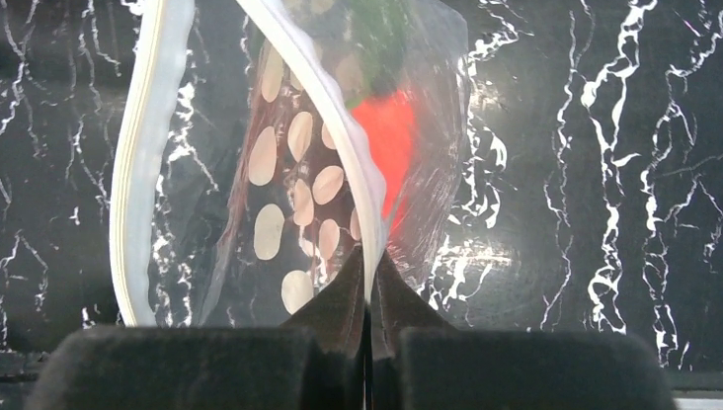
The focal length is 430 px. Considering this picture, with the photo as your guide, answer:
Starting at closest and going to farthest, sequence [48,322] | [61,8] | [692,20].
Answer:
[692,20] → [61,8] → [48,322]

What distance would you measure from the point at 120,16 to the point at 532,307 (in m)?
0.443

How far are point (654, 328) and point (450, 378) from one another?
43.9cm

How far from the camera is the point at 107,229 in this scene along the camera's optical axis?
39.6 centimetres

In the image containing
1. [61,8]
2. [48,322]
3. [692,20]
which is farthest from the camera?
[48,322]

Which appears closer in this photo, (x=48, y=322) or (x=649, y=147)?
(x=649, y=147)

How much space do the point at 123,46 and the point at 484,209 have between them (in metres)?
0.345

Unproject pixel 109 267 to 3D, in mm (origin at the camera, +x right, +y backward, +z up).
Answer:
(-232, -399, -57)

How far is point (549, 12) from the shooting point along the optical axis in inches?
13.71

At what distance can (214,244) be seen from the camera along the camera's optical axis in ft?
1.298

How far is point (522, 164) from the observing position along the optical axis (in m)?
0.365

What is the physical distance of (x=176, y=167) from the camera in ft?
1.268

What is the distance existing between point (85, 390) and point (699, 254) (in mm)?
460

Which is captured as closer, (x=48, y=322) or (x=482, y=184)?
(x=482, y=184)

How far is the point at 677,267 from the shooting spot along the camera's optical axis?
0.367 metres

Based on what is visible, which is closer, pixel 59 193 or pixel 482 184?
pixel 482 184

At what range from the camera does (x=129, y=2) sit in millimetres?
369

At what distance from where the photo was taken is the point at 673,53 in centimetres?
34.6

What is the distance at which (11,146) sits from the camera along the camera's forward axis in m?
0.391

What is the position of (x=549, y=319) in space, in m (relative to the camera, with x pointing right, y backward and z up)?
(0.169, -0.379, -0.103)

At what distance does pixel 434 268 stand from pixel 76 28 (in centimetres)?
37.7

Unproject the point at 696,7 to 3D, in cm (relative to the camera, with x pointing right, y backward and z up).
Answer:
(27.8, -34.0, 16.4)

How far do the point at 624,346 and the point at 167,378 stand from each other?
0.118ft
